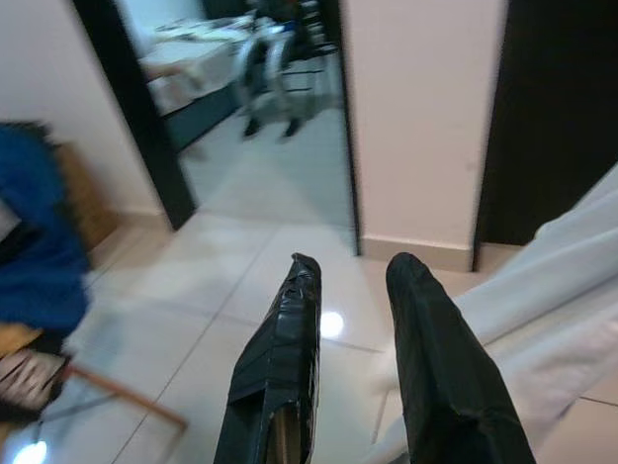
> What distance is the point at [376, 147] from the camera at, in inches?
39.0
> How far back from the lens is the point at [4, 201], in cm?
55.9
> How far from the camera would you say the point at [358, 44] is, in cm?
86.8
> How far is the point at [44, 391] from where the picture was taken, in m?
0.541
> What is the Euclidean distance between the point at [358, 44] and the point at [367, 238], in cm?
52.1
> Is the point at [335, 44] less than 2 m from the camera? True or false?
True.
